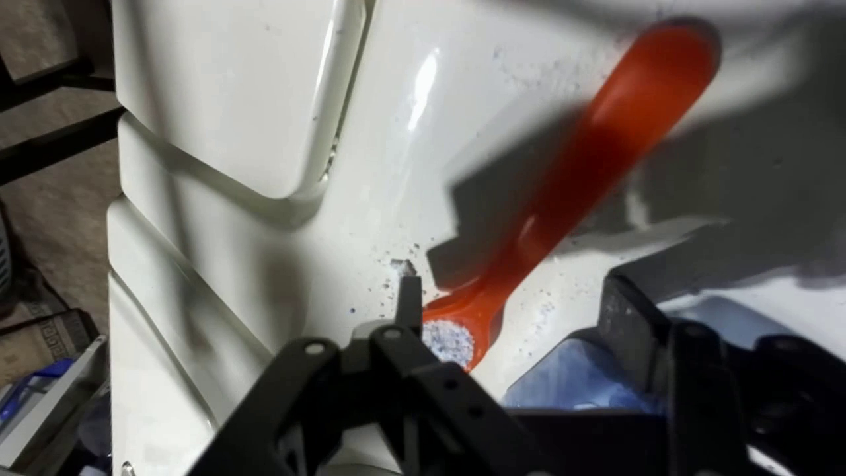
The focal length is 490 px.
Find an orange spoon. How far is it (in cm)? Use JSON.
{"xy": [656, 83], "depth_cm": 11.7}
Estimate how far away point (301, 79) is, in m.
0.162
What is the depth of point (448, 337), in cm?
18.6
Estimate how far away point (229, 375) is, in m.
0.263
